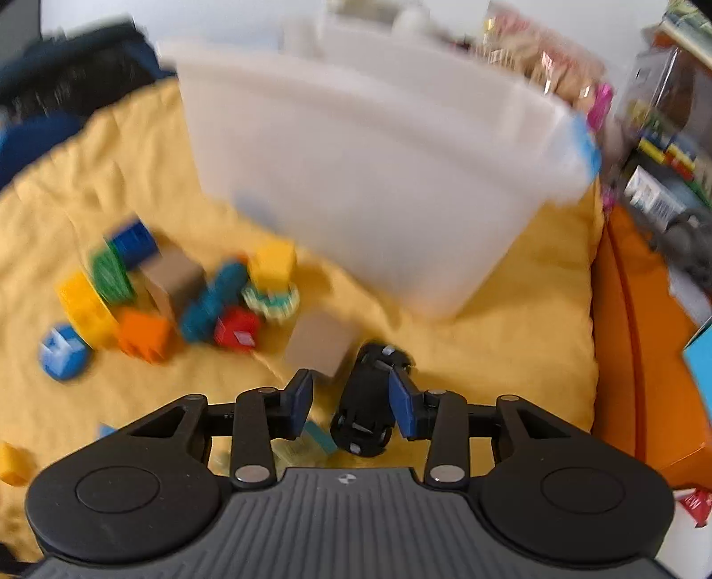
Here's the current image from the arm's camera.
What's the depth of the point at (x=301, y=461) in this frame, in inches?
Around 5.1 in
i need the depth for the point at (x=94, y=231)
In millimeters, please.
Around 204 mm
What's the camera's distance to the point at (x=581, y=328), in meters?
Around 0.221 m
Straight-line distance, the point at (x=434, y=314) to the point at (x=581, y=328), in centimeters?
Around 13.4 cm
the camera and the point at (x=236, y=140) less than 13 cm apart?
No
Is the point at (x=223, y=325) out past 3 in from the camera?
Yes
